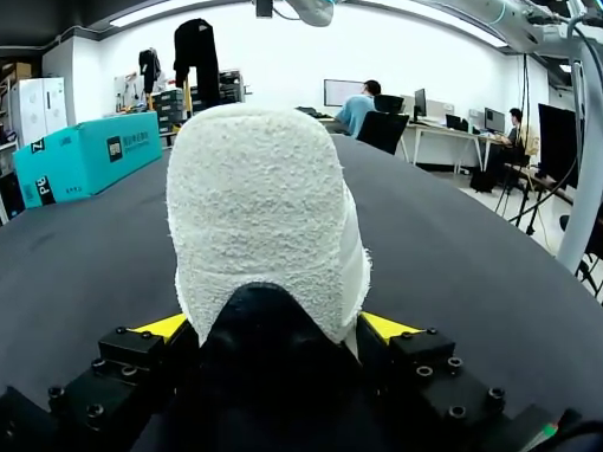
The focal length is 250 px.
So how far is the point at (157, 211) from the point at (228, 226)?
(1) 127 mm (2) 275 mm
=> (2)
Which is further off, the point at (268, 296) or the point at (397, 161)?
(1) the point at (268, 296) (2) the point at (397, 161)
=> (2)
which one closer to camera, the point at (233, 13) or the point at (157, 211)?
(1) the point at (157, 211) (2) the point at (233, 13)
=> (1)
How far is it from the point at (397, 161) over to the point at (268, 296)?
(1) 1022 mm (2) 558 mm
=> (2)
what is distance of the point at (228, 226) to the camera
(1) 75 mm (2) 41 mm
=> (1)
What distance separates the point at (323, 63) from the camera?
(1) 1360 mm (2) 2724 mm (3) 679 mm
=> (2)
Estimate the camera's range to the point at (208, 21).
(1) 2283 mm (2) 4622 mm
=> (1)
